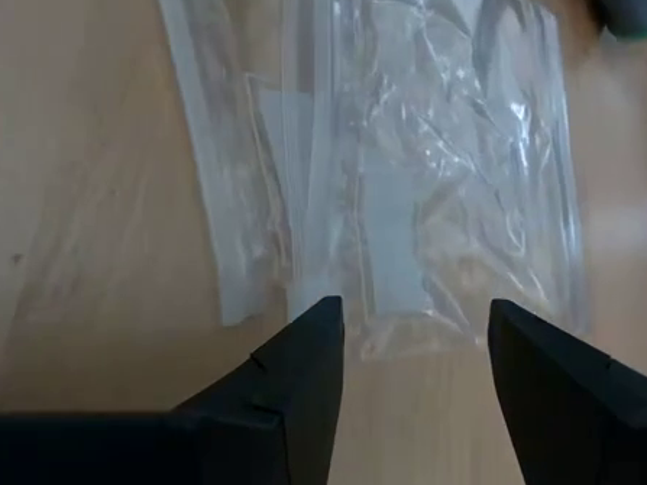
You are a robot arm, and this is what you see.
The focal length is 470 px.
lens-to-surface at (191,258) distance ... 113 millimetres
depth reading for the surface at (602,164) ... 238 millimetres
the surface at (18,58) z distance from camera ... 101 millimetres
